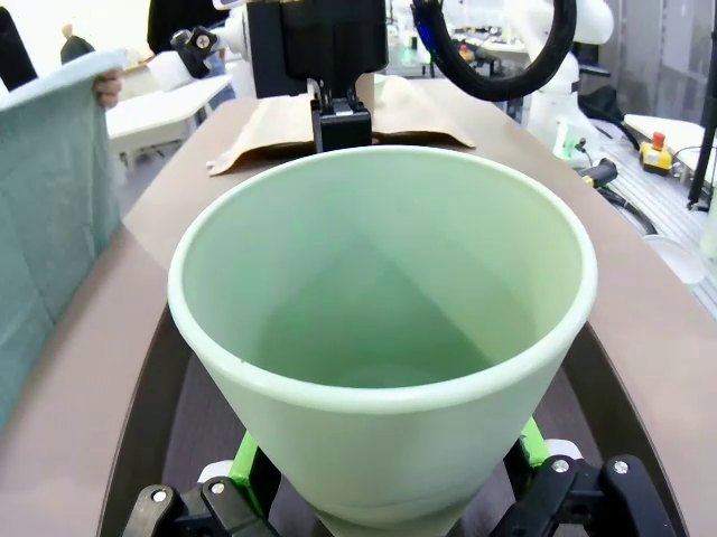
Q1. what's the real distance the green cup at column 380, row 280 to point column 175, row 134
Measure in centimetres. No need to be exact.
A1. 108

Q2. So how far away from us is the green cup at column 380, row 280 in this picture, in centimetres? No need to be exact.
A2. 13

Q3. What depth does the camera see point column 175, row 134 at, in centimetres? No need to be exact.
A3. 100

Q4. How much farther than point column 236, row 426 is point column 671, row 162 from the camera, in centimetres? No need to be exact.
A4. 56

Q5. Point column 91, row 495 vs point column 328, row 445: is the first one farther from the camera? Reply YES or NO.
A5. YES

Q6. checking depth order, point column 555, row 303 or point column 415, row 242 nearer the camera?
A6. point column 555, row 303

